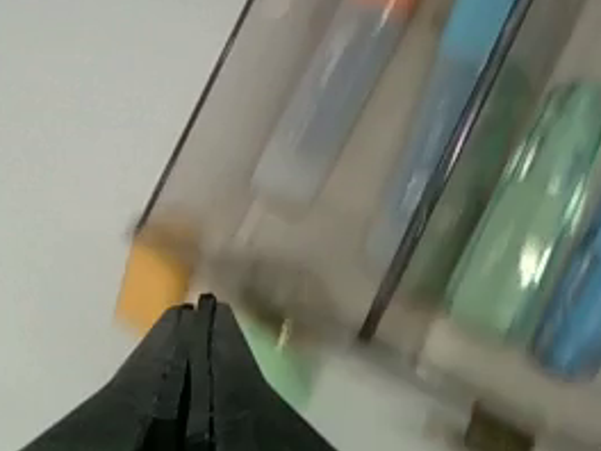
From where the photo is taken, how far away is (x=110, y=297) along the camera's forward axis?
0.34 metres

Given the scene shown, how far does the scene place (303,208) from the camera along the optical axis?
0.32 m

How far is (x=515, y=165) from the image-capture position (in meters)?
0.28

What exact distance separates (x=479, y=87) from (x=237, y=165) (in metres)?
0.09

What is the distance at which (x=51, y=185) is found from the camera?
0.35 m

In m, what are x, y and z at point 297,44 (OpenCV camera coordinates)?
(-0.002, -0.066, 0.330)

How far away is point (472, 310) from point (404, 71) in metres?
0.09

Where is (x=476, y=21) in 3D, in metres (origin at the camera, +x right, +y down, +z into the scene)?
(0.055, -0.064, 0.288)

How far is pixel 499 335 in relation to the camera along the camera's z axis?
0.28 meters

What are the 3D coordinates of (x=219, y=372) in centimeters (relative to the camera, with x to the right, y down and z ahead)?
(-1.0, 1.8, 11.0)

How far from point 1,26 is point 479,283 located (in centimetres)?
23.4

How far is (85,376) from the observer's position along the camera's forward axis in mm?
333

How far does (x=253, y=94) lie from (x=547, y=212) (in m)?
0.12

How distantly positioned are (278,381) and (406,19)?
0.420 ft

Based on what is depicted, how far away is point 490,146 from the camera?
28.4 cm

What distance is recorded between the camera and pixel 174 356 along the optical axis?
0.380 feet

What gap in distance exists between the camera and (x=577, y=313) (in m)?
0.27

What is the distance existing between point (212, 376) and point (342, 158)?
0.685ft
